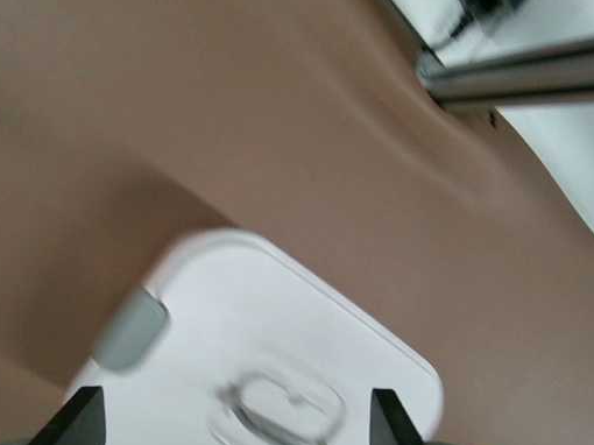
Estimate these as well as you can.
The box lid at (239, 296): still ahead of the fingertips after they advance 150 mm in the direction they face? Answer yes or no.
yes
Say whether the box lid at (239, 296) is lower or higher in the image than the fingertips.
higher
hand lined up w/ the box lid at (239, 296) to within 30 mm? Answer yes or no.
yes
